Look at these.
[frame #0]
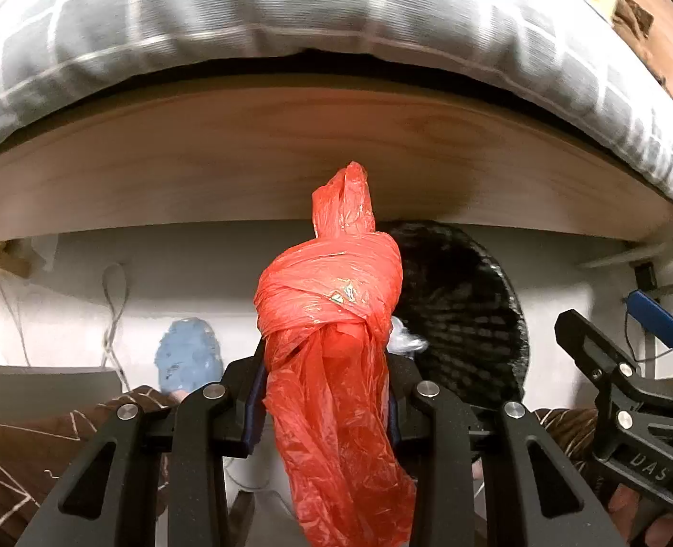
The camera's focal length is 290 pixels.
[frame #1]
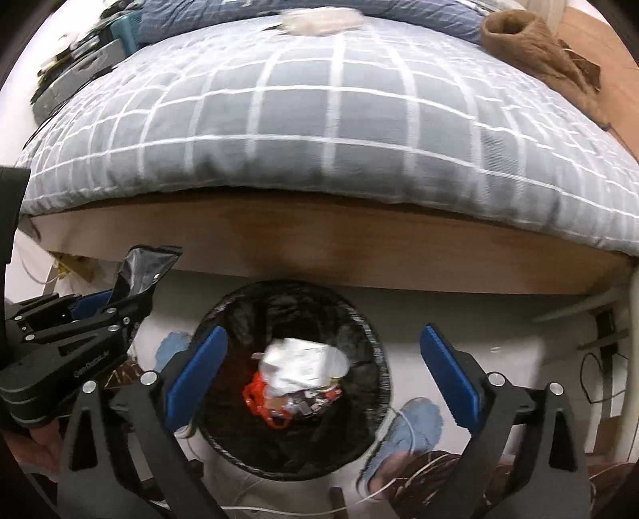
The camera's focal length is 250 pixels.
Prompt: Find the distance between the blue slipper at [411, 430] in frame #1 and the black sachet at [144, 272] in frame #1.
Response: 0.536 m

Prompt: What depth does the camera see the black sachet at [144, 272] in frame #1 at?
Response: 0.160 m

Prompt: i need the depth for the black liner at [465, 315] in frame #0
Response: 0.372 m

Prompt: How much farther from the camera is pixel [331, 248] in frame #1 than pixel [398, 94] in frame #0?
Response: 0.118 m

